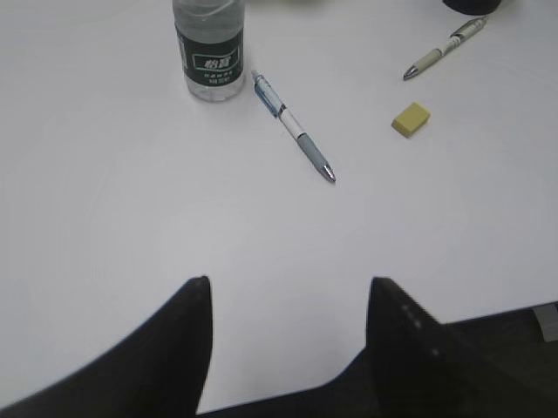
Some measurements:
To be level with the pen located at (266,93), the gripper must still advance 33 cm.
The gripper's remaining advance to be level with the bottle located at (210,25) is 26 cm.
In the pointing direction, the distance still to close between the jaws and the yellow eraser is 32 cm.
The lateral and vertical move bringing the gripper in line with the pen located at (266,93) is 2 cm to the left and 2 cm up.
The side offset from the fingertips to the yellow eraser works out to 13 cm to the right.
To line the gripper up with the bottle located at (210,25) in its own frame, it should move 6 cm to the left and 8 cm up.
